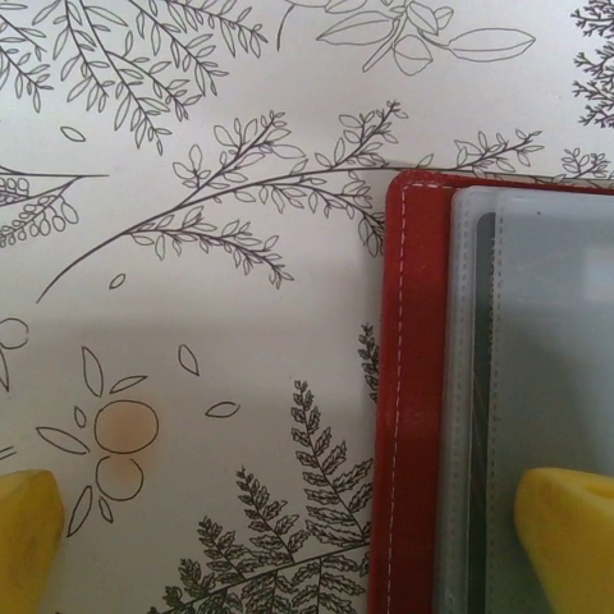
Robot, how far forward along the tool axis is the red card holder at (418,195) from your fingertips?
0.030 meters
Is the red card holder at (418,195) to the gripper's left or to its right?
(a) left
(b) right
b
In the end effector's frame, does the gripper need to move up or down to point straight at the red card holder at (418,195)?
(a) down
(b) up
b
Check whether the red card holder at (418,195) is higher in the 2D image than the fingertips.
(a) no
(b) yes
b
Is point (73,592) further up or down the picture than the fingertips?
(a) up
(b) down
b
